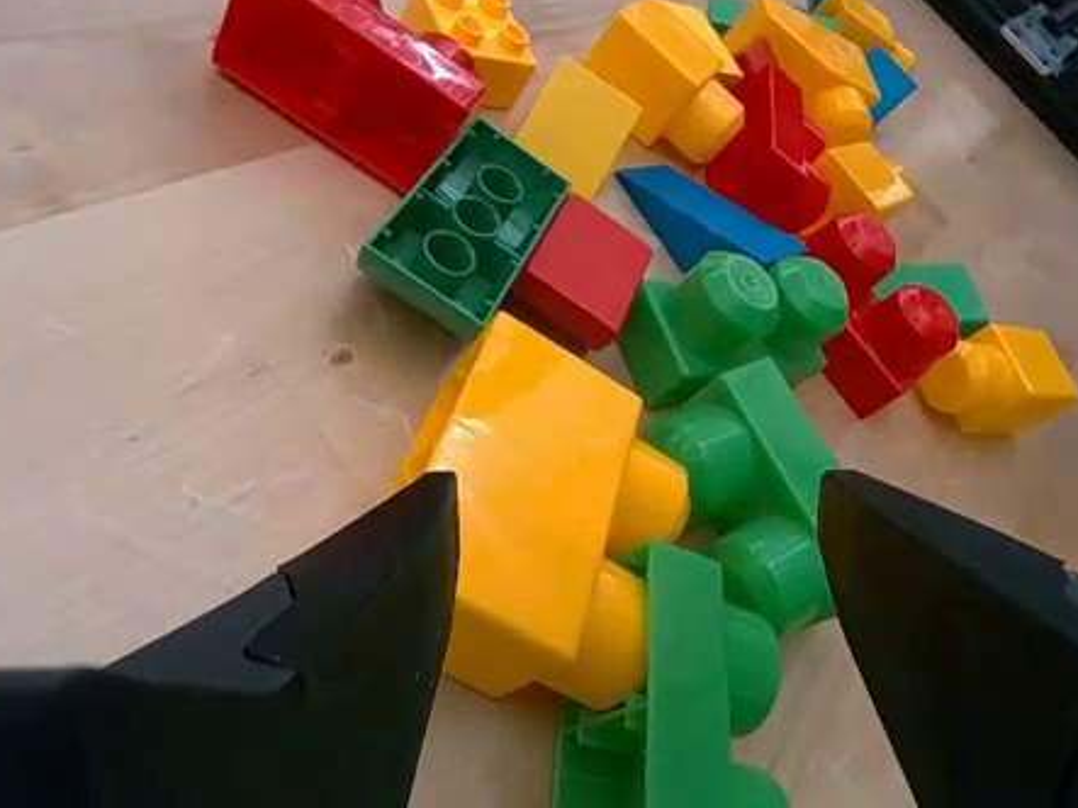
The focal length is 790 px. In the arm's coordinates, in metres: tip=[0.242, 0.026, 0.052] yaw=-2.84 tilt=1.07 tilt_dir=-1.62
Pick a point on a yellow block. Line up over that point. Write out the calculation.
Yellow block: at (541, 505)
Spot straight below the gripper: (505, 598)
Error right in the image: about 0.006 m
Error up in the image: about 0.018 m
Image right, in the arm's axes = (cos(yaw), sin(yaw)) = (cos(-2.84), sin(-2.84)) = (-0.955, -0.297)
Image up, in the arm's axes = (-sin(yaw), cos(yaw)) = (0.297, -0.955)
Move = error right * image right + error up * image up = 0.006 * (-0.955, -0.297) + 0.018 * (0.297, -0.955) = (0.000, -0.019) m
New position = tip + move = (0.242, 0.026) + (0.000, -0.019) = (0.242, 0.007) m
Length of the move = sqrt(0.000^2 + (-0.019)^2) = 0.019 m
Already lined up (within 0.02 m)? 0.019 < 0.02, so yes
